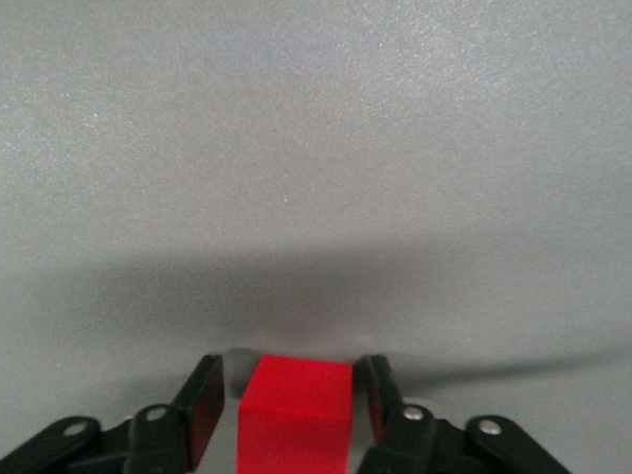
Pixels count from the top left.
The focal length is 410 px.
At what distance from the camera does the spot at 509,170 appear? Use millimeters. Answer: 140 mm from the camera.
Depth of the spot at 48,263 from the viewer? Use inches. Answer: About 6.0 in.
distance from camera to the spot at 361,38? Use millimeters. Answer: Close to 137 mm.
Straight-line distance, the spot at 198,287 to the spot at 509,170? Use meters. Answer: The distance is about 0.118 m.
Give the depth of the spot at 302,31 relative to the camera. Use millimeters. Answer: Estimated at 138 mm.
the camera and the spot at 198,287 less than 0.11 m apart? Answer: Nope
